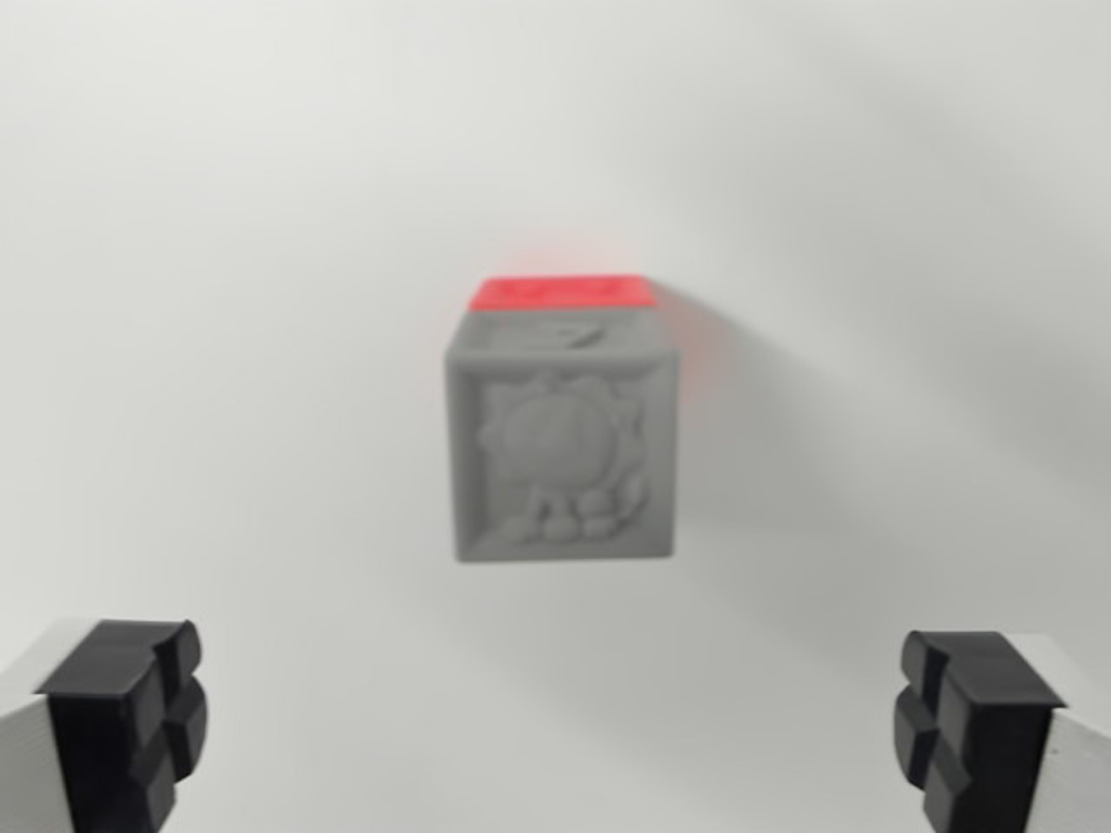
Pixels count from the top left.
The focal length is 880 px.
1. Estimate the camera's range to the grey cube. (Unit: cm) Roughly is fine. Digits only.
21
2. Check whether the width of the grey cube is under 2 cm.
No
